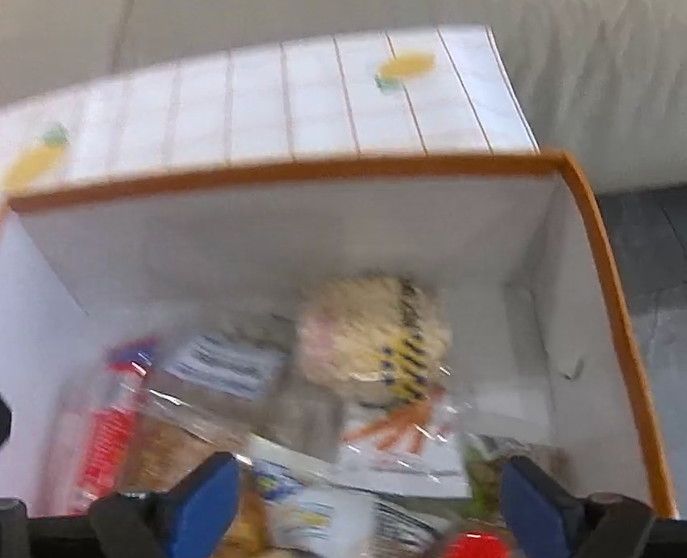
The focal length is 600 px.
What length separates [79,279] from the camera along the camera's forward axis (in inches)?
13.49

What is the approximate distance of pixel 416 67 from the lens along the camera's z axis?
501mm

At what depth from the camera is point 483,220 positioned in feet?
1.000

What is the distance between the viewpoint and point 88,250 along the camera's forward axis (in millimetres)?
319

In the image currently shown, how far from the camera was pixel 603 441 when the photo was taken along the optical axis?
23.4 centimetres

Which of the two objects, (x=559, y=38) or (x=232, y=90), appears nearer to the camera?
(x=232, y=90)

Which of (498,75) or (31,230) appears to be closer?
(31,230)

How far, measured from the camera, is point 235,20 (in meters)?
0.572

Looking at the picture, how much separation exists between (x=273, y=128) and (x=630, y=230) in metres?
0.635

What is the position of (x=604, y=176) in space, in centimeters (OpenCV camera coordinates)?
(32.3, -13.2, 70.1)

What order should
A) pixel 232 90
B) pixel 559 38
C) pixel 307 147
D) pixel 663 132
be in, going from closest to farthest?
pixel 307 147 < pixel 232 90 < pixel 559 38 < pixel 663 132

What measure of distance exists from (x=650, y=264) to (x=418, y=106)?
543 mm

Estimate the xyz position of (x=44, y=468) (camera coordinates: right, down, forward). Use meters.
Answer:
(-0.172, 0.104, 0.303)

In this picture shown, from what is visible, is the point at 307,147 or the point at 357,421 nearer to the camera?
the point at 357,421

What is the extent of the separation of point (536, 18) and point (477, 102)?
19.2 cm

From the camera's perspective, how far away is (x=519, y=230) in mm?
311

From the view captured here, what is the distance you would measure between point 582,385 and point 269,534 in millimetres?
157

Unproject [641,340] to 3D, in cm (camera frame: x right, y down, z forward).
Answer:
(40.7, 7.9, 75.9)

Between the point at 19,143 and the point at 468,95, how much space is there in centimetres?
39.9

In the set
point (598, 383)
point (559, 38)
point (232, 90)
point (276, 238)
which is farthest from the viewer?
point (559, 38)

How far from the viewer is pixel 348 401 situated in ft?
0.959

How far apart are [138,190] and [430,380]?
17.0 centimetres

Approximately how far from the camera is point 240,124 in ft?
1.539
